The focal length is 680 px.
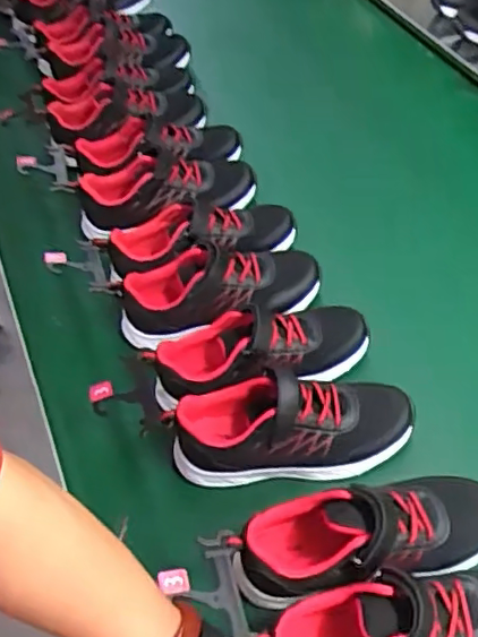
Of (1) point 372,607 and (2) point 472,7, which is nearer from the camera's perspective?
(1) point 372,607

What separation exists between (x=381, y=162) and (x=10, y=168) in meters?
0.875

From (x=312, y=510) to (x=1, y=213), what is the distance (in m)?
0.665

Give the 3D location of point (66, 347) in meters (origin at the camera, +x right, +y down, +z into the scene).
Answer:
(-0.212, 0.037, 0.840)

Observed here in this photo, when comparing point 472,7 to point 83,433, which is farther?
point 472,7

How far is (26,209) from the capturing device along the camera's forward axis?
0.998 m

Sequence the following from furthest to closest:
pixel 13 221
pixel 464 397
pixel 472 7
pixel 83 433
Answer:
pixel 464 397 → pixel 472 7 → pixel 13 221 → pixel 83 433

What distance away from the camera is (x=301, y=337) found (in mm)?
716

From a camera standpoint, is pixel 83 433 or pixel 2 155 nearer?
pixel 83 433

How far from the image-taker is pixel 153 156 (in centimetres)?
89.7

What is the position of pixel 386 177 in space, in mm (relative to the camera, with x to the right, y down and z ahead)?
(344, -328, 1579)

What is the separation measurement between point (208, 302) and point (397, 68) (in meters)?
0.840

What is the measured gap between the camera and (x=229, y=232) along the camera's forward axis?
831mm

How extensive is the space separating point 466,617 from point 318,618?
119mm

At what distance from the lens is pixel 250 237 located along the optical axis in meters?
0.819

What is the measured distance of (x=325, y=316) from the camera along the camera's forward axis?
0.751 m

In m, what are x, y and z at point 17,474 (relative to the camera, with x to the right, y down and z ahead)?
(-0.123, 0.087, 0.375)

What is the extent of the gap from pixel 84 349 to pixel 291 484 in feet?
1.039

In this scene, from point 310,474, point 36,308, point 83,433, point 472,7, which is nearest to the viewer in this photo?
point 310,474

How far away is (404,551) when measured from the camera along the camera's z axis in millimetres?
550

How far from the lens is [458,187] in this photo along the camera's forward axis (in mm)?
1347

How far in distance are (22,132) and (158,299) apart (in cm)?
41.3

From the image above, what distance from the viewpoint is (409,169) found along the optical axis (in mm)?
1483
